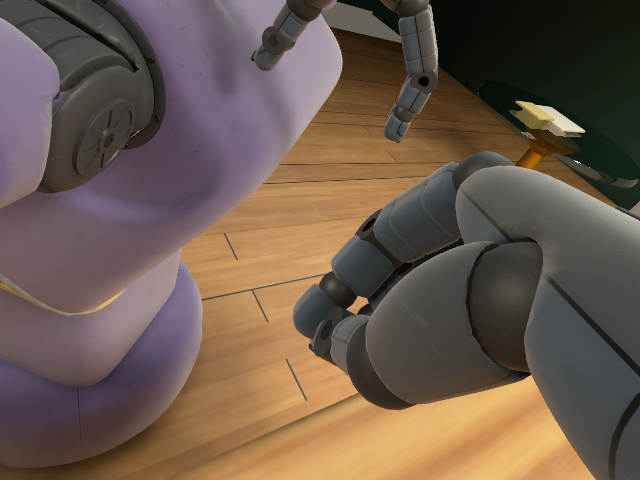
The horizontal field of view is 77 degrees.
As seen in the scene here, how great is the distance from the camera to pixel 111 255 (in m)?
0.42

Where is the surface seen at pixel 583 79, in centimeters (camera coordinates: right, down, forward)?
(212.2, -129.2, 324.1)

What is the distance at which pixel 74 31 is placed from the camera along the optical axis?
244 mm

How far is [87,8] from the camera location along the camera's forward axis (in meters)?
0.26

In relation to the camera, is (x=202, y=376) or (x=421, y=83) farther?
(x=202, y=376)

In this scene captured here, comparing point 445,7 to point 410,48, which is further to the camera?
point 445,7

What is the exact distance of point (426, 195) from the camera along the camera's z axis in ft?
0.39

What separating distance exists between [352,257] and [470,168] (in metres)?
0.05

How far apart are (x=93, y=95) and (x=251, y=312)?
1054 millimetres

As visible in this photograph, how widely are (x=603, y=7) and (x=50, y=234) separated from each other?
402.3cm

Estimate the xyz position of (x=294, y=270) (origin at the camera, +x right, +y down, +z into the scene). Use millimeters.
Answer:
(-91, 109, 1433)

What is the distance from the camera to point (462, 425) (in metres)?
0.33

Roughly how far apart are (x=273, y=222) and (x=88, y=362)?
3.108ft

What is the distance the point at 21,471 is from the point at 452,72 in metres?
4.51

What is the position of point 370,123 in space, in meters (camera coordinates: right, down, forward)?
(0.326, -0.751, 2.595)

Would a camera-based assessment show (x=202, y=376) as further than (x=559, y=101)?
No

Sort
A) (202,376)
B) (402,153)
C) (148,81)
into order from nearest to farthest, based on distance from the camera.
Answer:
(148,81)
(202,376)
(402,153)

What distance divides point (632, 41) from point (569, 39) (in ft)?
1.50

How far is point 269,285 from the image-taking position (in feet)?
4.41

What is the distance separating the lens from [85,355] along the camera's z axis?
2.234ft

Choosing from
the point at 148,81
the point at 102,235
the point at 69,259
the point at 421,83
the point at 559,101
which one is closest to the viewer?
the point at 421,83

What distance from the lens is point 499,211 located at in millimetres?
82

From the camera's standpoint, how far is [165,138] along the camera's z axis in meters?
0.33
